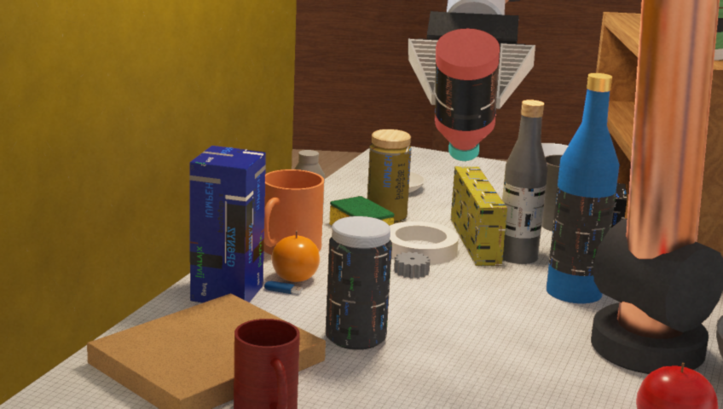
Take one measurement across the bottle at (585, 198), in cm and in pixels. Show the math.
Physical size ≈ 30.6 cm
Edge pixels: (572, 303), (601, 73)
Apparent size = √((601 - 572)² + (303 - 73)²) = 232 px
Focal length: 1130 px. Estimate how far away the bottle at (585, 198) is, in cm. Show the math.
Depth = focal length × physical size / apparent size = 1130 × 30.6 / 232 = 149.0 cm
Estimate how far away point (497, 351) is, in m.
1.363
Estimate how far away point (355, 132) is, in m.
4.984
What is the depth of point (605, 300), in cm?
152.0
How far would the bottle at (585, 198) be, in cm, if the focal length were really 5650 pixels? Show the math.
Depth = focal length × physical size / apparent size = 5650 × 30.6 / 232 = 745.2 cm
